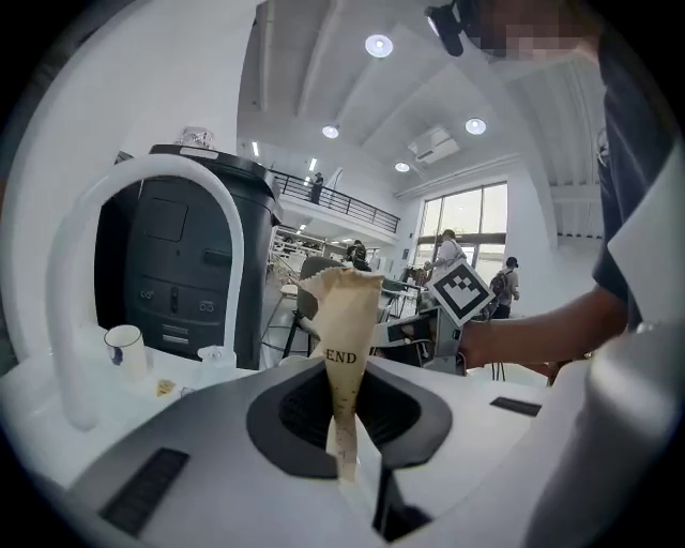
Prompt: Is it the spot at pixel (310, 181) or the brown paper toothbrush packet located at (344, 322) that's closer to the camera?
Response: brown paper toothbrush packet located at (344, 322)

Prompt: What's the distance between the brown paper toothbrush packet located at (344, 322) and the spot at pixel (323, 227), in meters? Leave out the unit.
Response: 6.22

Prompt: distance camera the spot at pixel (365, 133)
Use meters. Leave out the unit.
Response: 4.25

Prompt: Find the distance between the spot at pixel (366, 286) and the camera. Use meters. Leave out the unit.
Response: 0.08

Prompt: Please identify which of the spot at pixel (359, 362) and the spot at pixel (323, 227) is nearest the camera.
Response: spot at pixel (359, 362)

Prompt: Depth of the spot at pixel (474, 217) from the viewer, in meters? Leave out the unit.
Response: 3.97

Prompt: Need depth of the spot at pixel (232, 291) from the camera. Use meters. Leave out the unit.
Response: 0.20

